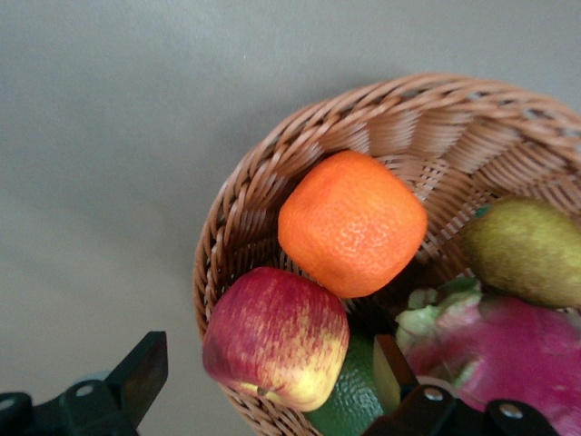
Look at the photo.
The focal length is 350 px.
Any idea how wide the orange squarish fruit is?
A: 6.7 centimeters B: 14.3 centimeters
A
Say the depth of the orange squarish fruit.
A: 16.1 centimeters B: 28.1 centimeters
A
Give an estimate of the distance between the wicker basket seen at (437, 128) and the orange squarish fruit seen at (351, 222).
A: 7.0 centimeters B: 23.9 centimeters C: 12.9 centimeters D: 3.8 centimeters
A
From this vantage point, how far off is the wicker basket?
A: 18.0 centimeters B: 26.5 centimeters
A
